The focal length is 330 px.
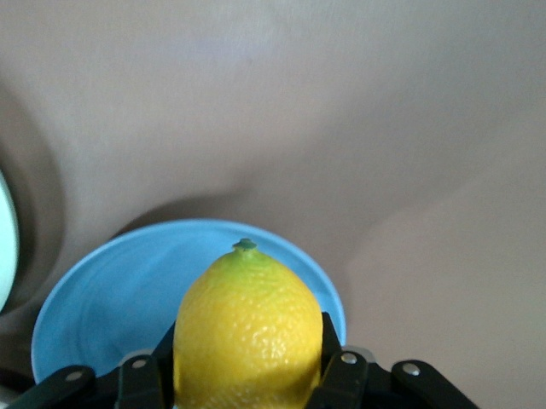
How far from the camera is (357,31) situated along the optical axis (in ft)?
0.608

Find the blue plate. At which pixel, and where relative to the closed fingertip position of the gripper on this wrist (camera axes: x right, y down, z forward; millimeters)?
[111, 299], offset (-95, 1, 49)

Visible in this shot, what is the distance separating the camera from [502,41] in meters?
0.199

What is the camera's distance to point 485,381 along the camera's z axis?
1.026 ft

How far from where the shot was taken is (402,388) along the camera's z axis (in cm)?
10.1

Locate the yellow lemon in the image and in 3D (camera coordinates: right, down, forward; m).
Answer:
(247, 328), at (-0.009, 0.042, 0.113)

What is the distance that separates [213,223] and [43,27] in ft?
0.434

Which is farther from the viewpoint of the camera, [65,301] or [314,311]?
[65,301]

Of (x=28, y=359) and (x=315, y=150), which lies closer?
(x=315, y=150)

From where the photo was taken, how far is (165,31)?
17.2 centimetres

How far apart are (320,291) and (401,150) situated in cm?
10.7

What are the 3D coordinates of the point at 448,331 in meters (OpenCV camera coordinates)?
(0.149, 0.109, 0.281)

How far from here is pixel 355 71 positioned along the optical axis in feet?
0.633

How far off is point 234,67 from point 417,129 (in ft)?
0.397

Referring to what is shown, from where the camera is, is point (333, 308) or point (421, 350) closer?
point (333, 308)

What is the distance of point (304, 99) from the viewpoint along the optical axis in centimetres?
19.5

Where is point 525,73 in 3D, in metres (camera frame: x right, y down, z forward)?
(0.160, -0.085, 0.209)

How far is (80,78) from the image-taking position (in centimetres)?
17.4

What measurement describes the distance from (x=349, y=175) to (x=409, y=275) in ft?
0.323
